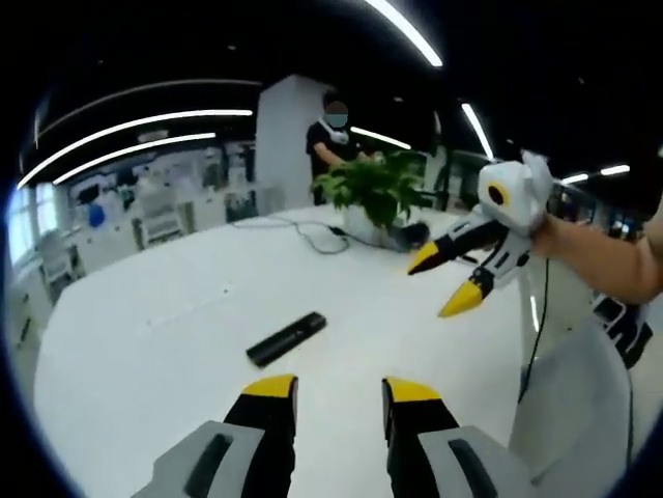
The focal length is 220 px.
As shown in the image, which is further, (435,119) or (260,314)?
(435,119)

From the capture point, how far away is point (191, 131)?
2.34 meters

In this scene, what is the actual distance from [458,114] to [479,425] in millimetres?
4082

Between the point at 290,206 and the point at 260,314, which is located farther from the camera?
the point at 290,206

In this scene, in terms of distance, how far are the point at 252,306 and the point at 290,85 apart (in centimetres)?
318.4

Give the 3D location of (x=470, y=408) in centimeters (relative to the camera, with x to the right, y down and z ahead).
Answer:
(17.6, 19.2, 21.8)

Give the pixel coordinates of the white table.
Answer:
[134, 354]

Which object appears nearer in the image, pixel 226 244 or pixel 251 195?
pixel 226 244

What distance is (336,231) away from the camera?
2.774 feet

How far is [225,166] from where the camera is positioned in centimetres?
289.2

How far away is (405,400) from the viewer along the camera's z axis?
76 millimetres

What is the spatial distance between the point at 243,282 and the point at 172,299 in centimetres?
19.1

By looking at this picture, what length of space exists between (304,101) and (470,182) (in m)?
3.08

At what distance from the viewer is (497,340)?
335mm

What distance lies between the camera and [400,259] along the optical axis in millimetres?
652

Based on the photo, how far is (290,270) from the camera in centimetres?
56.2

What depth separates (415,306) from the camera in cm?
44.0

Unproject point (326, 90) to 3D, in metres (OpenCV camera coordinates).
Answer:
(-0.236, -2.661, 2.508)
